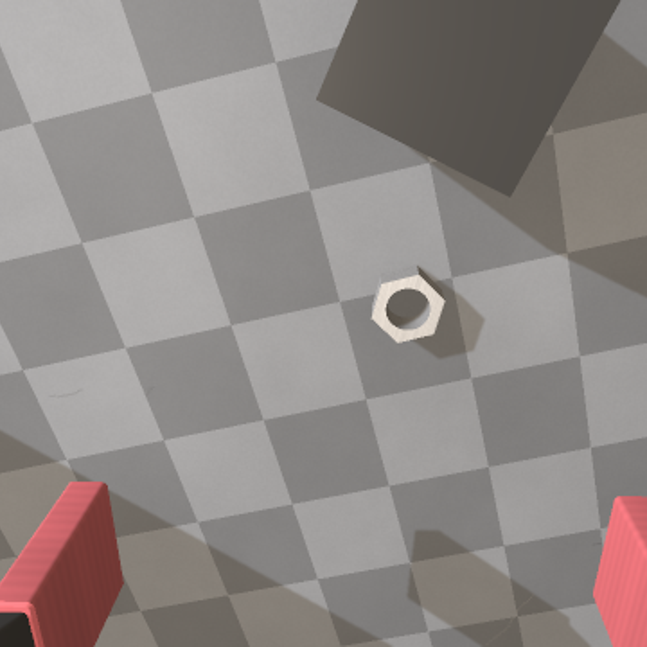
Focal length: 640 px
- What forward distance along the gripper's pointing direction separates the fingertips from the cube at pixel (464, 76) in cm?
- ~1.6 cm
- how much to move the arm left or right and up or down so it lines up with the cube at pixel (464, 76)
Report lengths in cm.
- right 1.8 cm / up 8.7 cm
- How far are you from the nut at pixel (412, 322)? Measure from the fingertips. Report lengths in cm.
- ~5.7 cm
